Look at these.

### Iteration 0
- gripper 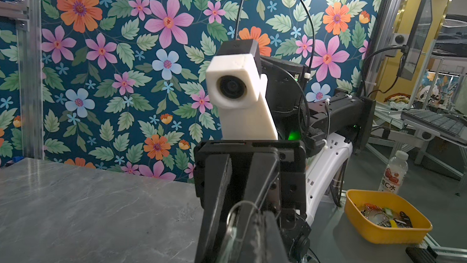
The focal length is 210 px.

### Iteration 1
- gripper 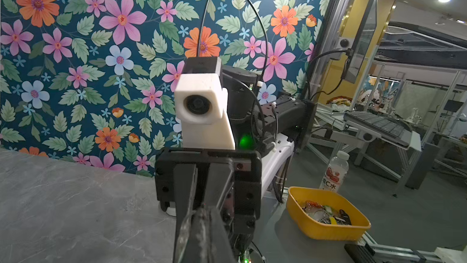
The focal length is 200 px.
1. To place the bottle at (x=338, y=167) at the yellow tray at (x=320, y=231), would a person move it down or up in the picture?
down
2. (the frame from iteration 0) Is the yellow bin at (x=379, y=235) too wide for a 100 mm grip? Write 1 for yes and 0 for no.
1
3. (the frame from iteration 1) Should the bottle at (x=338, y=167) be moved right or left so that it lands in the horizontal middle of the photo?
left
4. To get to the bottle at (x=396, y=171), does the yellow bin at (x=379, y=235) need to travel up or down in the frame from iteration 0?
up
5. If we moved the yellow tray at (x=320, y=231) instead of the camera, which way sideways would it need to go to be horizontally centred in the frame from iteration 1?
left
